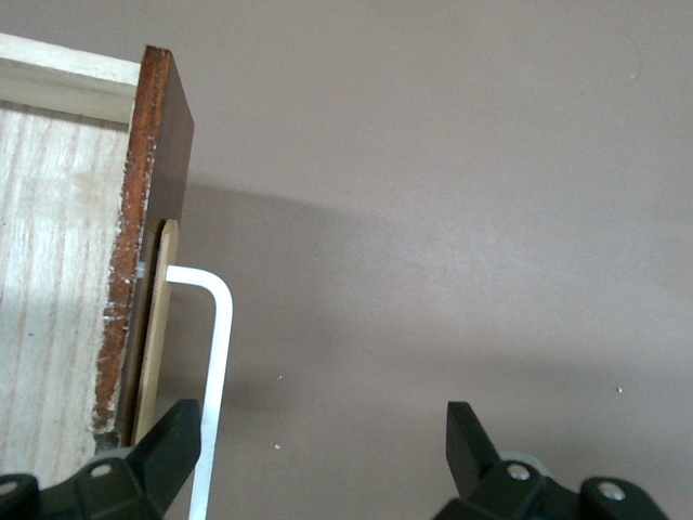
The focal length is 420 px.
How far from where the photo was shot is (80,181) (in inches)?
8.00

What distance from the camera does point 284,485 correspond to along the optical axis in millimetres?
331

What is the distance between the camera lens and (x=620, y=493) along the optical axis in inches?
3.70

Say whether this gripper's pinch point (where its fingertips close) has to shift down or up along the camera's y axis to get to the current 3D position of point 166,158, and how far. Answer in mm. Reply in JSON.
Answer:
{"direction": "up", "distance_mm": 102}

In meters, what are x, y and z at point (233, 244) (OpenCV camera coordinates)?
(-0.093, -0.016, 0.334)

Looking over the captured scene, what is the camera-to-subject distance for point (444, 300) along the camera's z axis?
0.362m

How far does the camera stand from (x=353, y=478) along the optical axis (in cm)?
34.1

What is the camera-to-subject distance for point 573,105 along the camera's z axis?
1.293ft

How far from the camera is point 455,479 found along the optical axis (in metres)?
0.139

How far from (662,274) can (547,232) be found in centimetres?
12.9

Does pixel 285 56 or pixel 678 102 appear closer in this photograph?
pixel 285 56

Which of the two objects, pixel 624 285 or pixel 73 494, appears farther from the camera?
pixel 624 285

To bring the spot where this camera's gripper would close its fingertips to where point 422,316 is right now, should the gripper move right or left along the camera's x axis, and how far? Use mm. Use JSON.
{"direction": "right", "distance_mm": 72}

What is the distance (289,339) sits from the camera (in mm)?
337

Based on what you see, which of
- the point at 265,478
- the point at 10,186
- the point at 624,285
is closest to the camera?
the point at 10,186

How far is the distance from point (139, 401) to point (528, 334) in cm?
32.7

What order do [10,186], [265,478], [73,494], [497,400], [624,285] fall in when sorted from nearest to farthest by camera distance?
[73,494] < [10,186] < [265,478] < [497,400] < [624,285]

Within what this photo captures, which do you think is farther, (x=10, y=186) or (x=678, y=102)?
(x=678, y=102)

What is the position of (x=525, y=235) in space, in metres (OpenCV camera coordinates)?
(0.159, -0.026, 0.378)

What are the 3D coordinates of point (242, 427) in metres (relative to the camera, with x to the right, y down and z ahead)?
(-0.085, 0.127, 0.328)

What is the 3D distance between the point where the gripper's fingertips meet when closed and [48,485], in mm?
142

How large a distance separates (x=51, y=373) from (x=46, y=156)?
104 mm

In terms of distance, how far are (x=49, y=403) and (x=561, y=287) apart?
1.266 feet

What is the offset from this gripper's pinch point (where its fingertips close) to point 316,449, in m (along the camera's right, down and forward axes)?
(-0.016, 0.086, 0.172)

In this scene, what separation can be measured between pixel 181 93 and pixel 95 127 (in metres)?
0.068

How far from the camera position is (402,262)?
357 millimetres

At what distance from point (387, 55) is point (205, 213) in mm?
207
